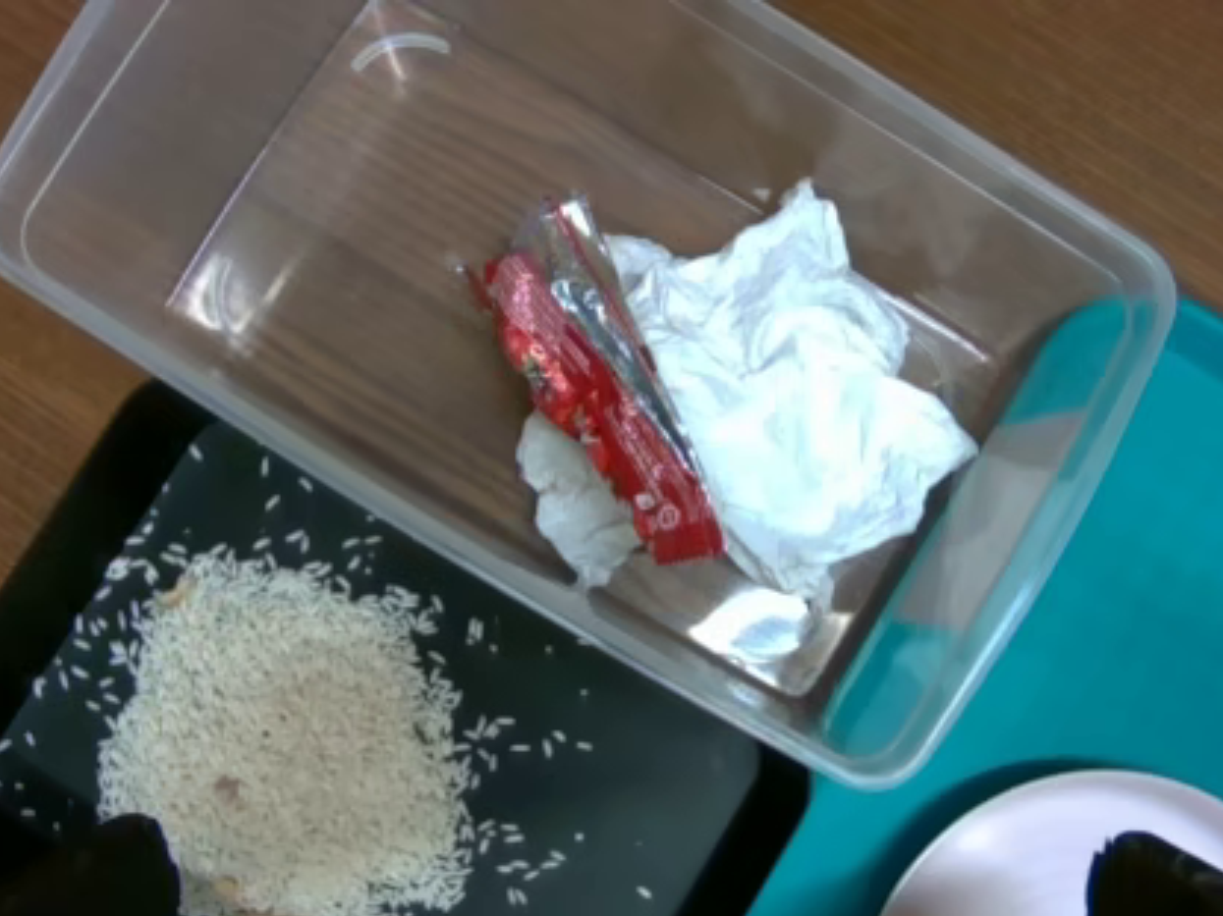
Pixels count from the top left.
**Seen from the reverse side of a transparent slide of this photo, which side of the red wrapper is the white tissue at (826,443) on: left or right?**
Left

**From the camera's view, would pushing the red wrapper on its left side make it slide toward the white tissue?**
Yes

